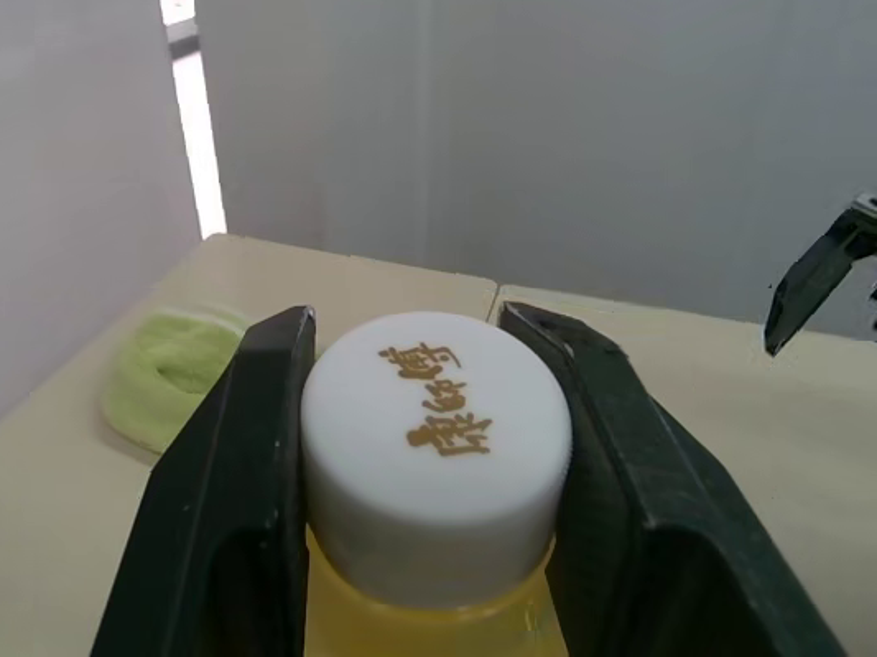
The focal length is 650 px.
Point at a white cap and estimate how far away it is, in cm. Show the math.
Position in the image: (436, 419)
Edge pixels: (436, 313), (436, 608)
Apparent span = 608 - 313 = 295 px
Physical span: about 3.4 cm
Distance from the camera = focal length * physical span / apparent span = 650 * 3.4 / 295 = 7.5 cm
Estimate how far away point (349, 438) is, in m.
0.069
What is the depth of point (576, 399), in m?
0.072
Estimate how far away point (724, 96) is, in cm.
78.6
